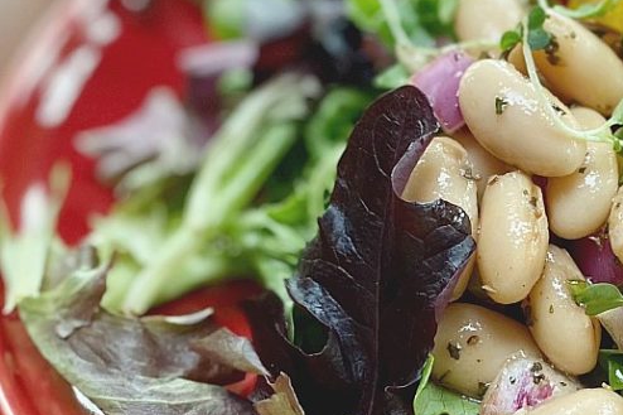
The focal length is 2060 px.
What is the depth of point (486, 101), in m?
0.238
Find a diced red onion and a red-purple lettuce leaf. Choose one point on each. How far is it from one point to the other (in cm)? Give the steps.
Diced red onion: at (522, 389), depth ≈ 23.3 cm
Red-purple lettuce leaf: at (370, 281), depth ≈ 23.6 cm
Difference across the image ≈ 2.1 cm
Depth difference = 23.6 - 23.3 = 0.3 cm
Distance = √(difference across the image² + depth difference²) = √(2.1² + 0.3²) = 2.1 cm
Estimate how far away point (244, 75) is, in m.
0.302
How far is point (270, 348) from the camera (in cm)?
24.4
